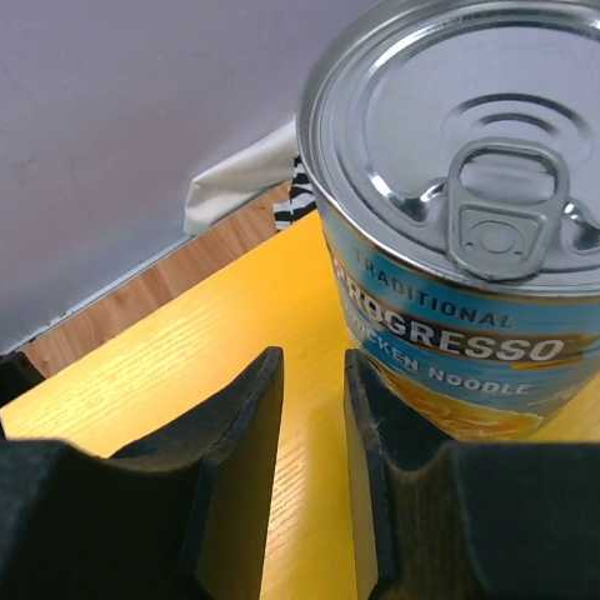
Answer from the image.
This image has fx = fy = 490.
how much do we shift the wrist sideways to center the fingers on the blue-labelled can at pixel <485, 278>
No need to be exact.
0.03 meters right
